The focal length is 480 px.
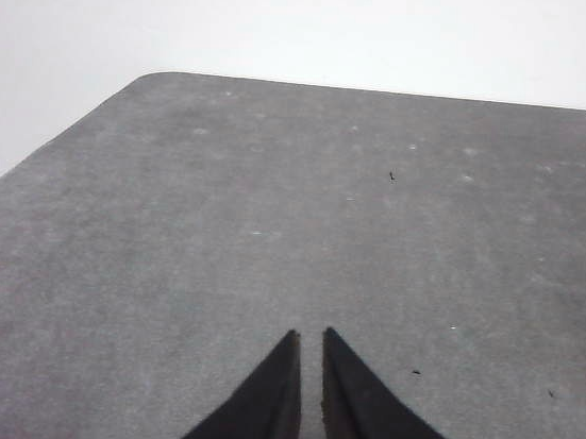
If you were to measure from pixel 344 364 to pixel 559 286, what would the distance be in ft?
0.982

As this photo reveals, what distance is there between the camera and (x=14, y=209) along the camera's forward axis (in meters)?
0.390

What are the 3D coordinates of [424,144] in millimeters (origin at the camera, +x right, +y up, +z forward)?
(151, 87, 550)

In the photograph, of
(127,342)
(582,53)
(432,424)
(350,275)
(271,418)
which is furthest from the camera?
(582,53)

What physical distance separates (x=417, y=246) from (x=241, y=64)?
455mm

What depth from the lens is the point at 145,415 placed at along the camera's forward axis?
0.783ft

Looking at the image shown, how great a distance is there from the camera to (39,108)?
0.759 metres

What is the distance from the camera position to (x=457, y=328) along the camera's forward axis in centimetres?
29.8

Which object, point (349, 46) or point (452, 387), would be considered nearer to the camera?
point (452, 387)

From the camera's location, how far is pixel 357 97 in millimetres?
683

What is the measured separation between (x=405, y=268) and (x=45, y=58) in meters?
0.636

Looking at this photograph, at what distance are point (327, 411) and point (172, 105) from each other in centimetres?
55.7

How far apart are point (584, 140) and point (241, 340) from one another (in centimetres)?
52.3

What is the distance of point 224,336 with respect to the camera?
0.934ft

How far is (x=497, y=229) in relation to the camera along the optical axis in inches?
15.81

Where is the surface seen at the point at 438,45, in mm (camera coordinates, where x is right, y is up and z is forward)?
(204, 244, 675)

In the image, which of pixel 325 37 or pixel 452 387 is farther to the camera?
pixel 325 37

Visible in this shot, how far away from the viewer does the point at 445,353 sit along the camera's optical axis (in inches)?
11.02

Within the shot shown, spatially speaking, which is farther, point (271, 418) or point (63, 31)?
point (63, 31)

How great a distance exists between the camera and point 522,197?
452 mm

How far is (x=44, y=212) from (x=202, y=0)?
0.416m

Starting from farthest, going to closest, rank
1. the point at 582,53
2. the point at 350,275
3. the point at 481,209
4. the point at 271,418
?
the point at 582,53 → the point at 481,209 → the point at 350,275 → the point at 271,418

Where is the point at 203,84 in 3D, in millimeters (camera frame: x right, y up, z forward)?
(-125, 190, 691)
